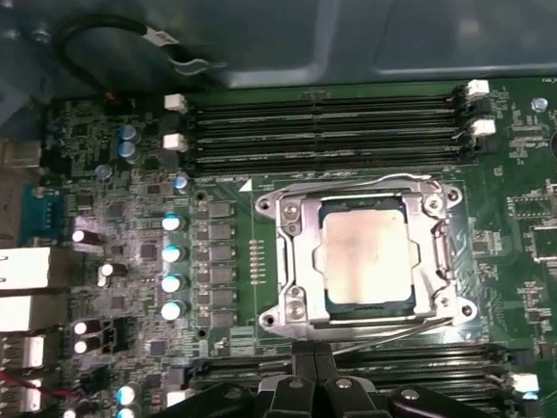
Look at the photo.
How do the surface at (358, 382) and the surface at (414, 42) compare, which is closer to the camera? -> The surface at (358, 382).
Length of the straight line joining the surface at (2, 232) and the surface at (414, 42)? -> 20.2 cm.
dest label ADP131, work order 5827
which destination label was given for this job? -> The destination label is ADP131.
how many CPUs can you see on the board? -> There is one CPU.
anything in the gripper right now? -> No, nothing visible
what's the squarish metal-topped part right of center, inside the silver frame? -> It's a CPU sitting in its socket.
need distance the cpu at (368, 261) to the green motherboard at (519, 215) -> 8.2 cm.
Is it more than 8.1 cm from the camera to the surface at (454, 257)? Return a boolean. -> True
